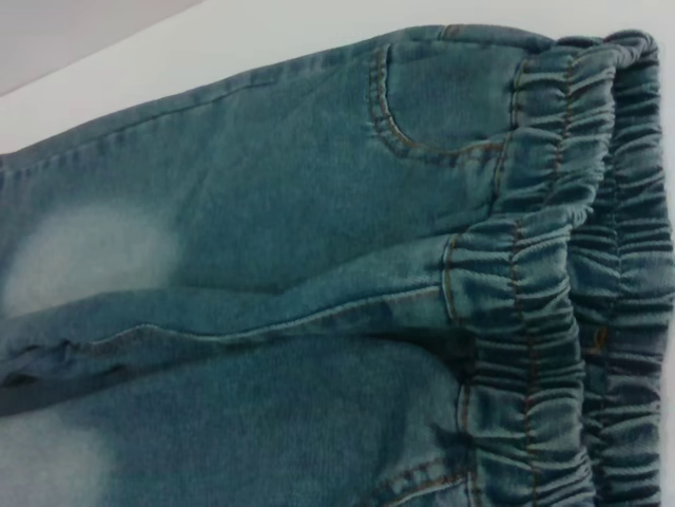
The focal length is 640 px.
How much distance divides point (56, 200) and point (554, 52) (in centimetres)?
35.6

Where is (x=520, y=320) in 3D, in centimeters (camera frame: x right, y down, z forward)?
(6.4, 2.4, 23.5)

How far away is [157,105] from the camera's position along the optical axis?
433mm

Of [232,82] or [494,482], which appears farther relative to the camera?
[232,82]

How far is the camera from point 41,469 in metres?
0.37

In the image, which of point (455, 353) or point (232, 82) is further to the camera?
point (232, 82)

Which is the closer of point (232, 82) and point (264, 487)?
point (264, 487)

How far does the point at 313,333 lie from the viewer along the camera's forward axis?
0.28 meters

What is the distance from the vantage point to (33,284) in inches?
17.49

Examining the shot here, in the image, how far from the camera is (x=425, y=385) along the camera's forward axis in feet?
0.83

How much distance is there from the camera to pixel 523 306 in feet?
0.77

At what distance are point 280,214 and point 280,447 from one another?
4.72 inches

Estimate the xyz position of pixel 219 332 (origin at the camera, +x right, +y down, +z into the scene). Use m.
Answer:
(-0.057, 0.035, 0.292)

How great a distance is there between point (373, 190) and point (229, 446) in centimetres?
13.9

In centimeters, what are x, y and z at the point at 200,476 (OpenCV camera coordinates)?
(-6.8, 10.5, 30.6)

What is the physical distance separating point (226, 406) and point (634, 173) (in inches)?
8.15

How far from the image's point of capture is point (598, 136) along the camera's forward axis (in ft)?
0.81

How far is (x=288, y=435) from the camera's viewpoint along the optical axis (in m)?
0.28

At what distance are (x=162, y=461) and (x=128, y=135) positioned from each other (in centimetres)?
22.7

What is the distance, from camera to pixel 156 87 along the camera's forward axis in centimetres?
46.2

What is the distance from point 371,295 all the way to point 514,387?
6.5 centimetres
